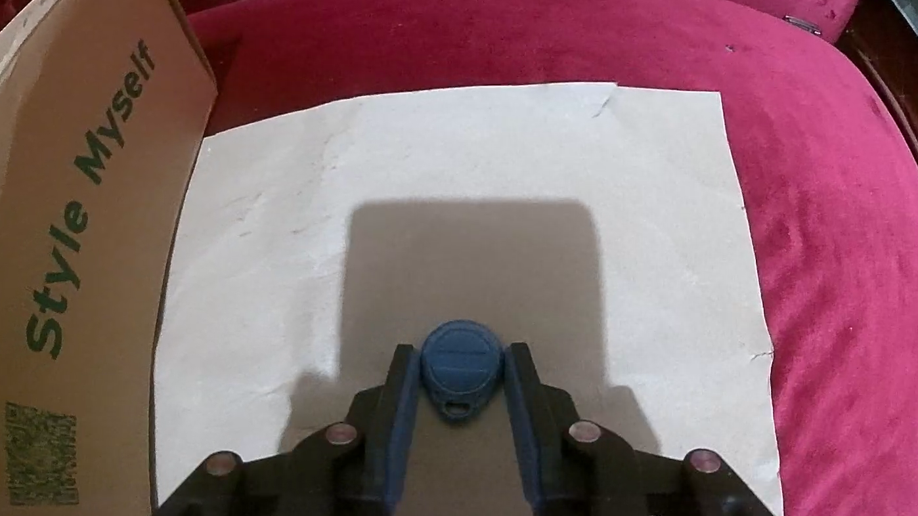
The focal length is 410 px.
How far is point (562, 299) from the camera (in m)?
0.135
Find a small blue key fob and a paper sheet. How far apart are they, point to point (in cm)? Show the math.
Small blue key fob: at (461, 367), depth ≈ 11.5 cm
Paper sheet: at (470, 165), depth ≈ 15.3 cm
Difference in the image plane ≈ 6.7 cm
Depth difference = 15.3 − 11.5 = 3.8 cm
Total distance = √(difference in the image plane² + depth difference²) = √(6.7² + 3.8²) = 7.7 cm
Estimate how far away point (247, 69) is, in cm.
19.4
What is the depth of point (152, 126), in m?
0.129
